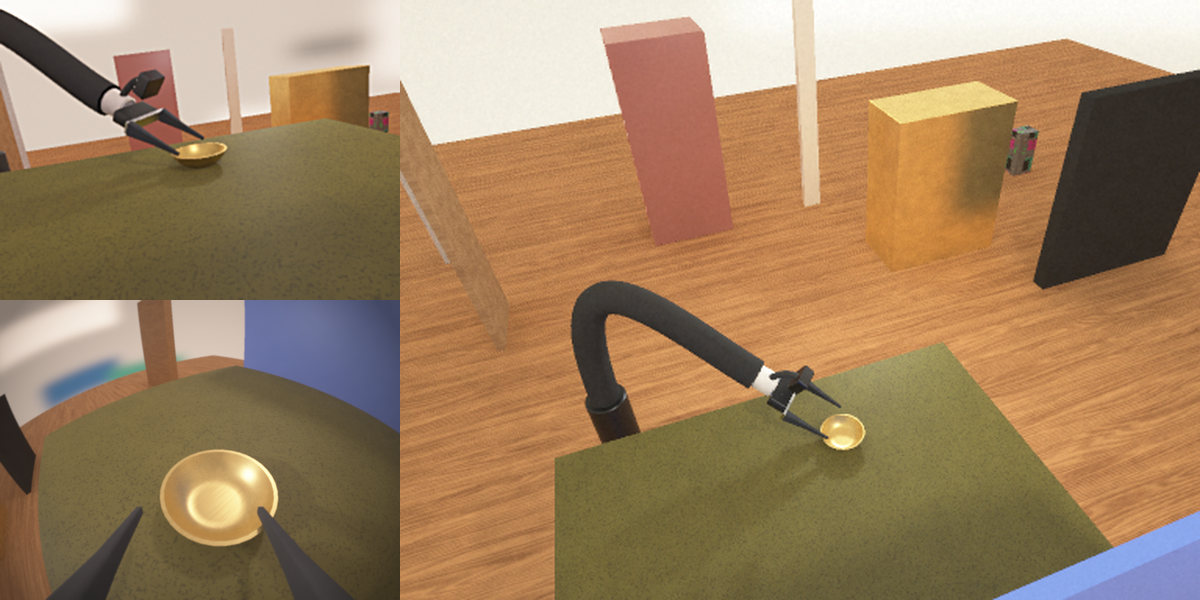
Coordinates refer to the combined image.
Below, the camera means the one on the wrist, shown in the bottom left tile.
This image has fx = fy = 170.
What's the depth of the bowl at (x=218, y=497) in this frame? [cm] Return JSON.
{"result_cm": 14}
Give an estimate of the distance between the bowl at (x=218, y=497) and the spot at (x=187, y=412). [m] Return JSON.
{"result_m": 0.17}
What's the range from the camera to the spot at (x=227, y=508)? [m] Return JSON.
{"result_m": 0.13}
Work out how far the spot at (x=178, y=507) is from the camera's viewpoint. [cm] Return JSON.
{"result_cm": 12}
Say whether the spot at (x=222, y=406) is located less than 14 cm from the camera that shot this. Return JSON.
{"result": false}
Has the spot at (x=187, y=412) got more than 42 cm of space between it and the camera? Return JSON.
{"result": false}
